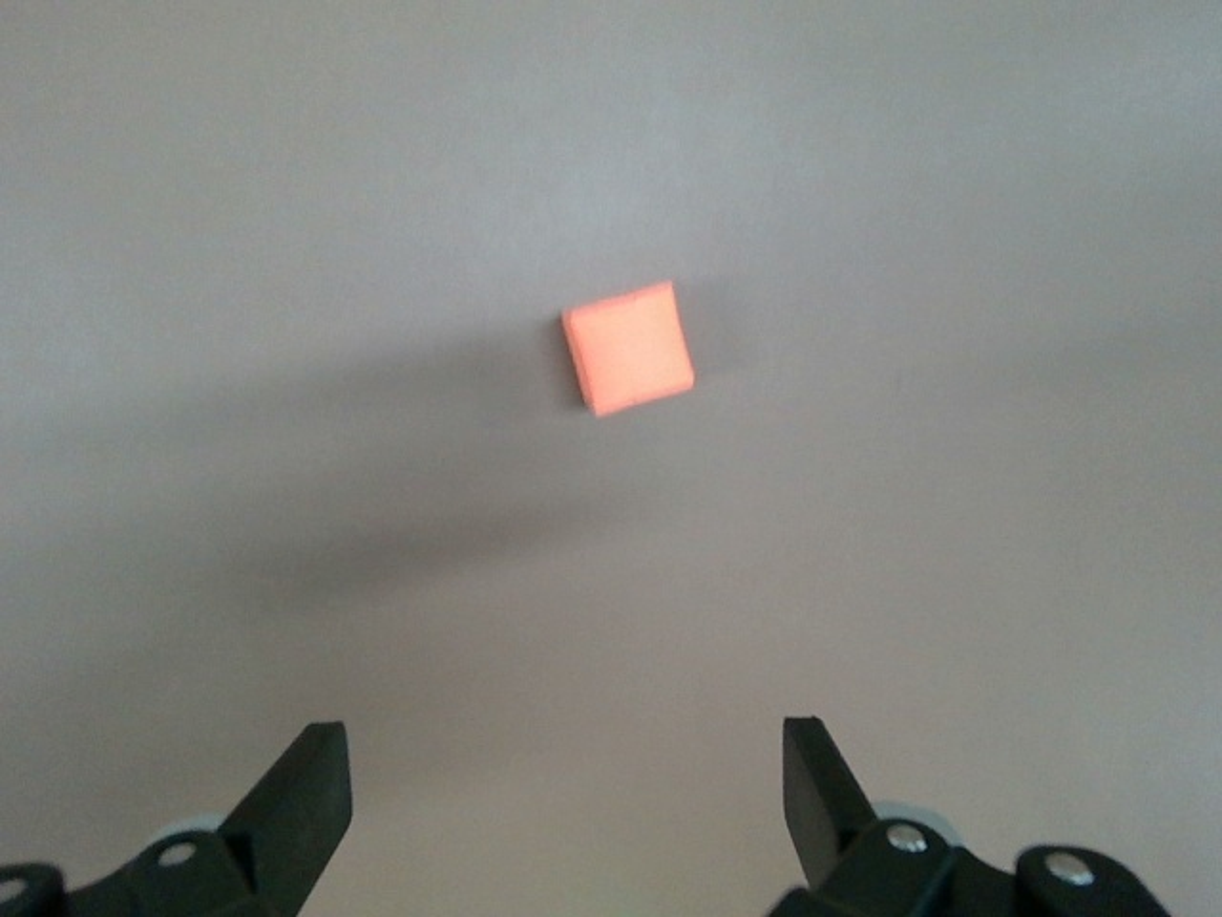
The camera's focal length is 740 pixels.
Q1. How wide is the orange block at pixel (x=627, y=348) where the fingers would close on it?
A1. About 6.8 cm, judging by the image.

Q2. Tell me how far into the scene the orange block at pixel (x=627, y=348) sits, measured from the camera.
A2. Somewhere near 43.4 cm.

